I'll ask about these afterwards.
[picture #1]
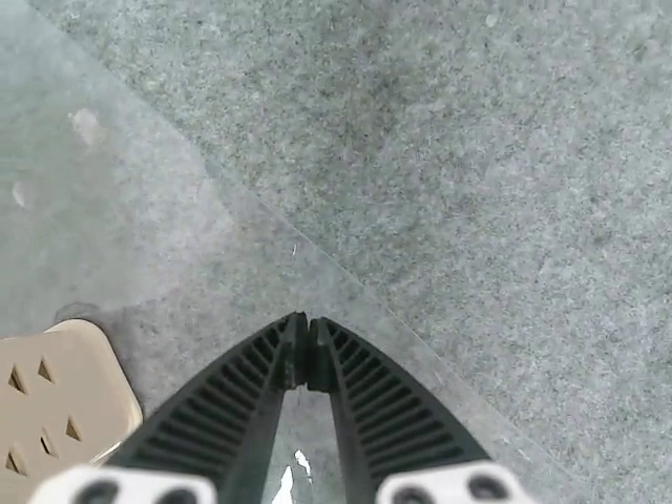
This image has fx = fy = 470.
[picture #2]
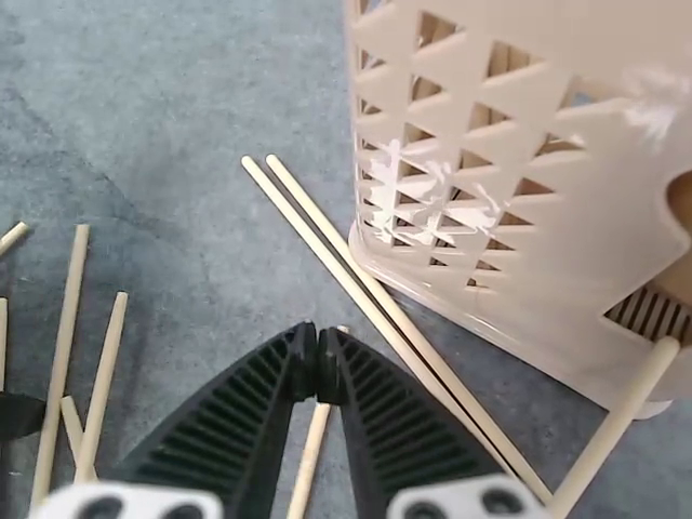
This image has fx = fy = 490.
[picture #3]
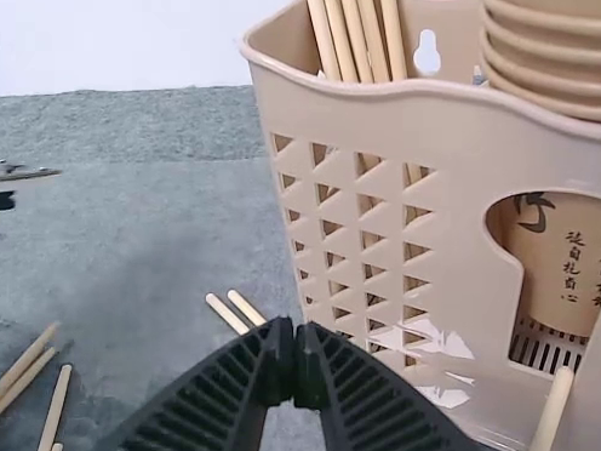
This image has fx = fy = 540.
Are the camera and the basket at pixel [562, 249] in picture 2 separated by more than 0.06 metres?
Yes.
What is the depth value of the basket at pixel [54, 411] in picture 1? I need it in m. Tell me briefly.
Depth: 0.183 metres.
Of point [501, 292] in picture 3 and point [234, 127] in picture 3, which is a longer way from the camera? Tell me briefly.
Farther: point [234, 127] in picture 3
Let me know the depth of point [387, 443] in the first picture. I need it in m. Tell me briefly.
Roughly 0.087 metres.
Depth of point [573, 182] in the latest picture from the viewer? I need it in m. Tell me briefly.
Maybe 0.125 metres.
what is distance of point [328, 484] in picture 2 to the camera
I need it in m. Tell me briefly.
About 0.187 metres.
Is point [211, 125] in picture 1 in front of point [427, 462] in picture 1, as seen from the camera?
No.
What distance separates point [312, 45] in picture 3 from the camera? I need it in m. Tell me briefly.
0.189 metres.
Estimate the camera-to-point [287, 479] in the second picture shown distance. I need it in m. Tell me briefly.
About 0.189 metres.
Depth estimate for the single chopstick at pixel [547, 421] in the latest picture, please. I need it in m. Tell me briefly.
Roughly 0.168 metres.
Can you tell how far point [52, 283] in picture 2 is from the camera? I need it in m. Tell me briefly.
It's roughly 0.225 metres from the lens.
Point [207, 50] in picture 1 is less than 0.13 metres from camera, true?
No.
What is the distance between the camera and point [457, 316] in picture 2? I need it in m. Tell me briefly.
That's 0.205 metres.
